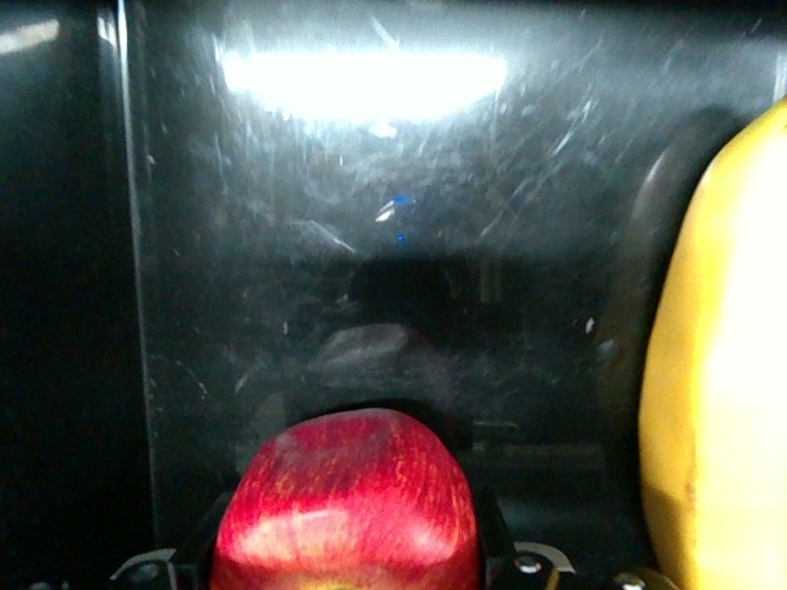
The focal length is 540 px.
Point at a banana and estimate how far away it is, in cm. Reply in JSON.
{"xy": [737, 350], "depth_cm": 13.0}
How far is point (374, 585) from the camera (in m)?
0.117
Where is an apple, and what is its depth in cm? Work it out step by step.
Pixel: (348, 539)
Endpoints: (221, 522), (475, 522)
Size in pixels = 475 − 221 = 254 px
True size ≈ 6.0 cm
Depth = focal length × true size / size in pixels = 540 × 6.0 / 254 = 12.8 cm
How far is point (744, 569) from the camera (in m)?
0.142
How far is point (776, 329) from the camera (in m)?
0.128
